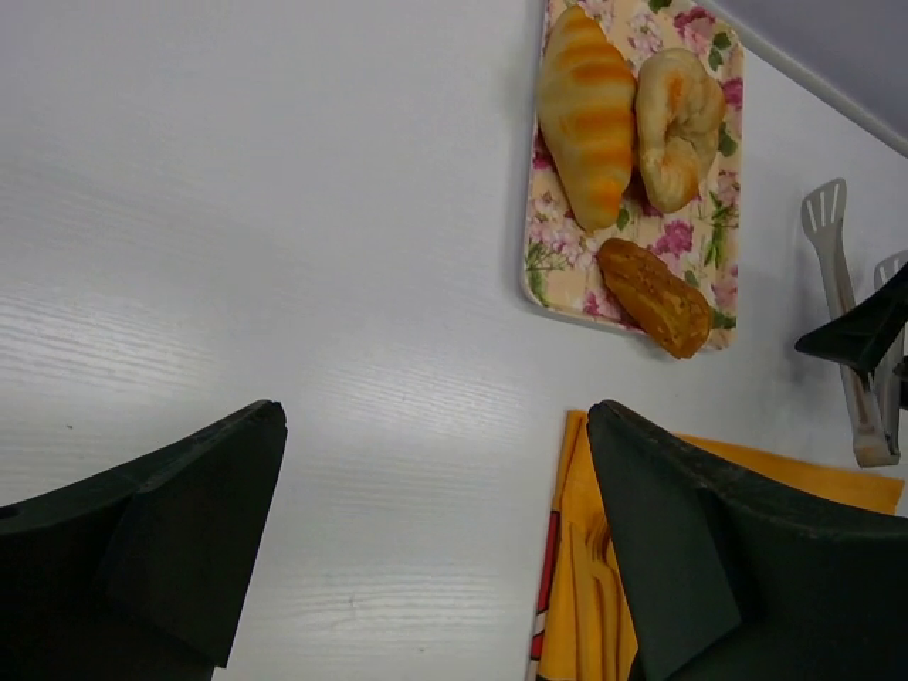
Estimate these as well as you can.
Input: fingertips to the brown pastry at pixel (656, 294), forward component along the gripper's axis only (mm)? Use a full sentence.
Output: The forward offset of the brown pastry at pixel (656, 294) from the gripper's fingertips along the gripper's pointing direction is 194mm.
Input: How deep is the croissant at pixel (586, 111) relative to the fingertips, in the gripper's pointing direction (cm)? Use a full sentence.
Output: To be level with the croissant at pixel (586, 111), the gripper must still advance 26.1cm.
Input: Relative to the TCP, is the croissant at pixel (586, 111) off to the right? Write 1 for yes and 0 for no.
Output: 1
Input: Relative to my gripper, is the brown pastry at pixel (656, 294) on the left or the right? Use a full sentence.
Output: To line up with the brown pastry at pixel (656, 294), the gripper must shift right.
